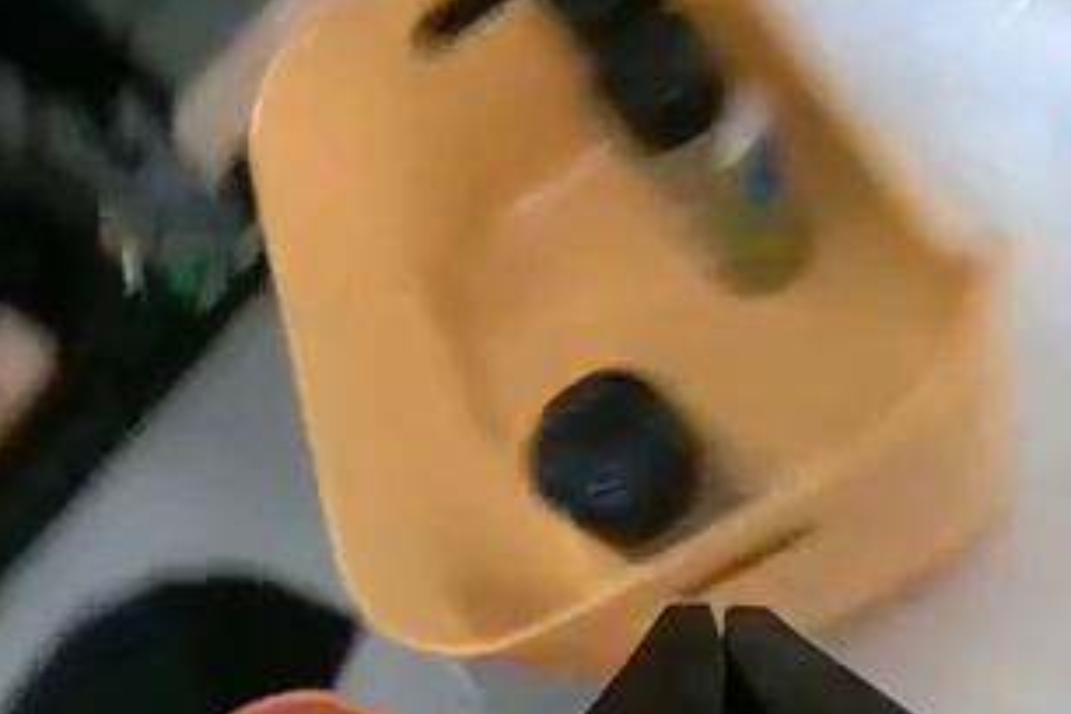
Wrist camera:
Q1. Could you tell me the width of the black lid located at (656,68)?
A1. 3.4 centimetres.

Q2. For this image, determine the depth of the black lid located at (656,68).
A2. 35.9 centimetres.

